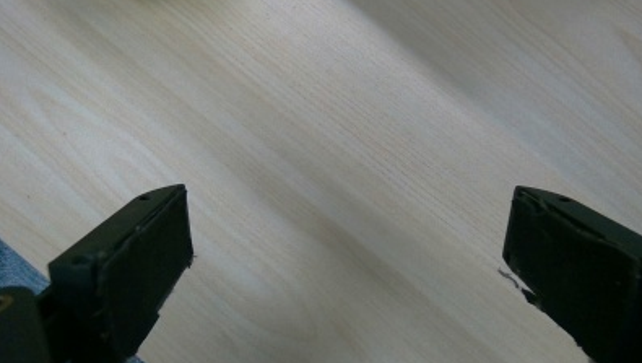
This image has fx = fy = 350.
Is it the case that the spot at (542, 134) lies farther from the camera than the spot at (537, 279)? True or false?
True.
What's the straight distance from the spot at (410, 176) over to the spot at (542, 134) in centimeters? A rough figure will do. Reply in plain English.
The 3D distance between the spot at (410, 176) and the spot at (542, 134) comes to 6 cm.
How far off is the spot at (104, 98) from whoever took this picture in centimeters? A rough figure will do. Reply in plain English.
The distance from the camera to the spot at (104, 98) is 17 cm.
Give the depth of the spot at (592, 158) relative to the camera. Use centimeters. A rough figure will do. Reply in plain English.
Relative to the camera, the spot at (592, 158) sits at a depth of 16 cm.
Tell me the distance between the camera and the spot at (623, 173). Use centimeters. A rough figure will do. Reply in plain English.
The spot at (623, 173) lies at roughly 16 cm from the camera.
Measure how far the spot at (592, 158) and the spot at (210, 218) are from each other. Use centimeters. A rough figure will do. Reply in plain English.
The spot at (592, 158) and the spot at (210, 218) are 18 cm apart.
